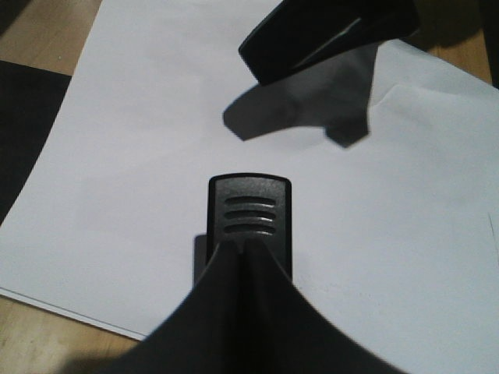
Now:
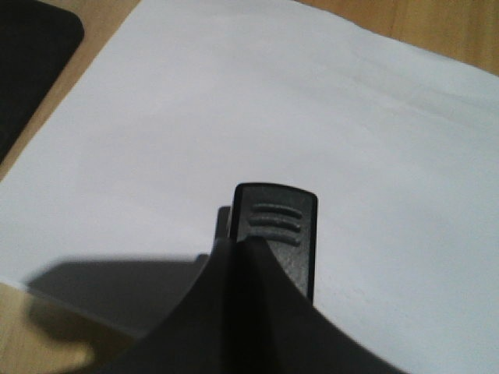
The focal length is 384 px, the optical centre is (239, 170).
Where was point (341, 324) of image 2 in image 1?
[322, 315]
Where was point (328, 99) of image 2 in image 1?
[294, 128]
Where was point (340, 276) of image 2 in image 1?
[317, 273]
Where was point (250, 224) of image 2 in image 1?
[226, 217]
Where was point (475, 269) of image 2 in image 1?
[436, 258]
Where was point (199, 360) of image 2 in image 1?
on the gripper
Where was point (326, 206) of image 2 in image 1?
[300, 215]
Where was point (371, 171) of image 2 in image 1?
[336, 183]
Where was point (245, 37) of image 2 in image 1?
[221, 85]
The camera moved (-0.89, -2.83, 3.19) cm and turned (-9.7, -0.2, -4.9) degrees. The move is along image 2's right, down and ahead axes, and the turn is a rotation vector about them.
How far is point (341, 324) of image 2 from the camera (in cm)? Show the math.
In image 1: (322, 315)
Lens distortion: small
Corrected for the turn = (322, 315) rotated by (9.7, 0.2, 4.9) degrees = (310, 251)
Disparity in y = 251 - 324 = -73 px
Pixels from centre = 251 - 170 = 81 px
Depth = (focal length * move down - pixels from centre * move ahead) / disparity = (384 * (-2.83) - 81 * 3.19) / (-73) = (-1086.72 - 258.39) / (-73) = -1345.11 / (-73) = 18.4 cm
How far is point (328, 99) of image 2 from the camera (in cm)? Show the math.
In image 1: (294, 128)
Lens distortion: small
Corrected for the turn = (294, 128) rotated by (9.7, 0.2, 4.9) degrees = (304, 66)
Disparity in y = 66 - 99 = -33 px
Pixels from centre = 66 - 170 = -104 px
Depth = (focal length * move down - pixels from centre * move ahead) / disparity = (384 * (-2.83) - (-104) * 3.19) / (-33) = (-1086.72 - (-331.76)) / (-33) = -754.96 / (-33) = 22.9 cm
